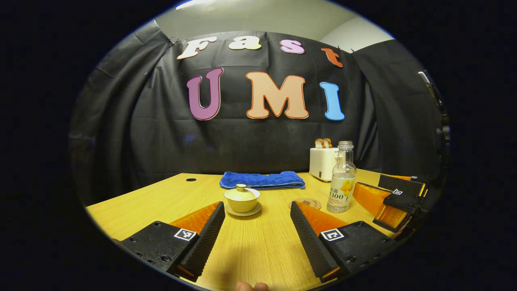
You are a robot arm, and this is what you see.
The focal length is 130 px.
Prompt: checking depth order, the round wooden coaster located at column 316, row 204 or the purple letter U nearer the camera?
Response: the round wooden coaster

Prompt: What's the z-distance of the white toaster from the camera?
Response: 50.7 cm

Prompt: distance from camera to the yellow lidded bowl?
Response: 25.5 cm

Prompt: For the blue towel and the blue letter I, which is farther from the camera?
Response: the blue letter I

